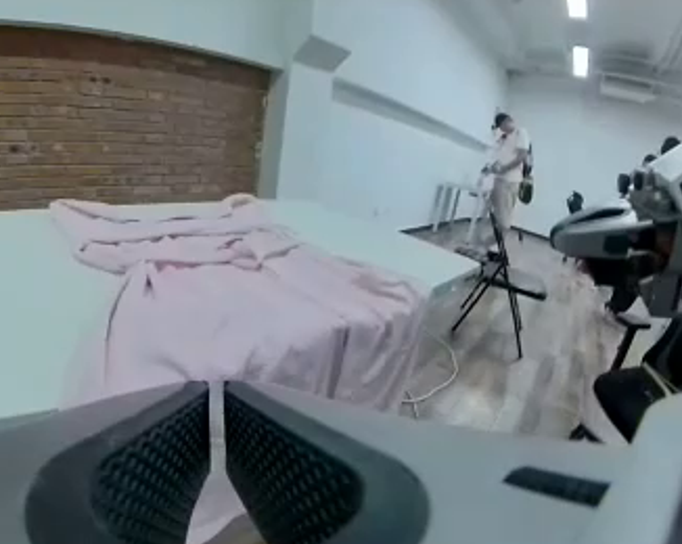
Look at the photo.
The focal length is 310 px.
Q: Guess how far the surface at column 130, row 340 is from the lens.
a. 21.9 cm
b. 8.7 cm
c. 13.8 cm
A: a
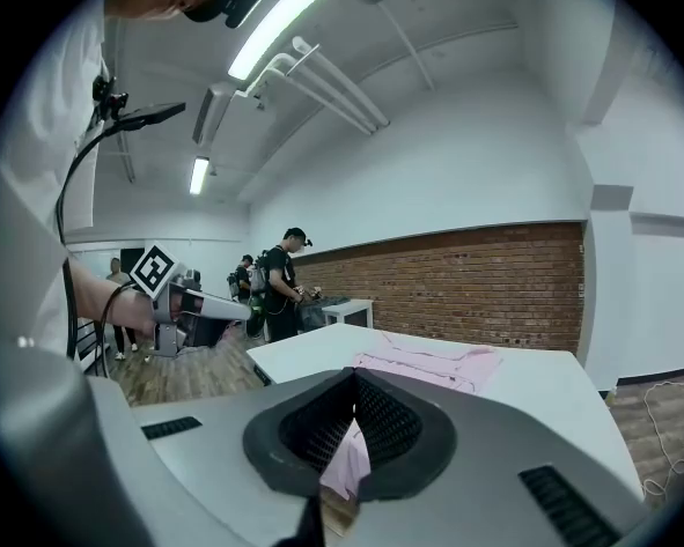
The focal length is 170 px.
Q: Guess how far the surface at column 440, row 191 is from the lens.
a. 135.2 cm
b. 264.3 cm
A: a
